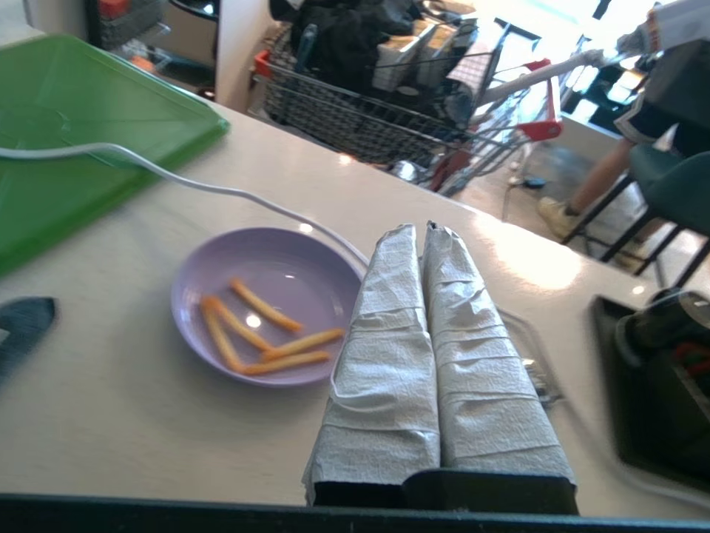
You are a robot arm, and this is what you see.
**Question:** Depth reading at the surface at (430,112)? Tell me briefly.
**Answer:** Maybe 107.9 cm.

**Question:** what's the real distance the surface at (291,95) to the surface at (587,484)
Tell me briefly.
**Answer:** Best guess: 97.6 cm.

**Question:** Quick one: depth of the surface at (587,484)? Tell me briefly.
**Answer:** Roughly 45.9 cm.

